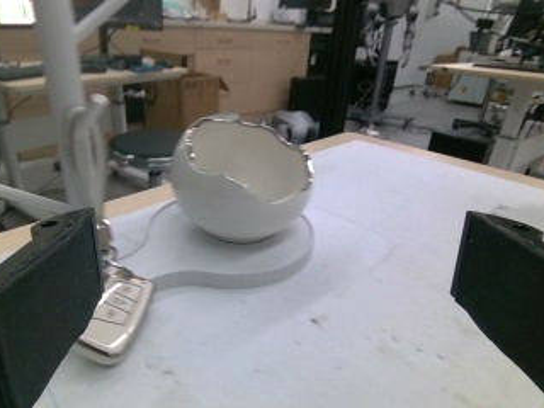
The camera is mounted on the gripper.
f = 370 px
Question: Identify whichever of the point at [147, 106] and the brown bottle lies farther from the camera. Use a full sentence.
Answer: I can't find the brown bottle in this picture.

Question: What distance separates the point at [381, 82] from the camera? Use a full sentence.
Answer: The depth of the point at [381, 82] is 3.56 meters.

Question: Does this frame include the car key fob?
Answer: Yep.

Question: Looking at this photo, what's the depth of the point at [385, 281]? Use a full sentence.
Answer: Seen from the camera, the point at [385, 281] lies at a depth of 0.34 meters.

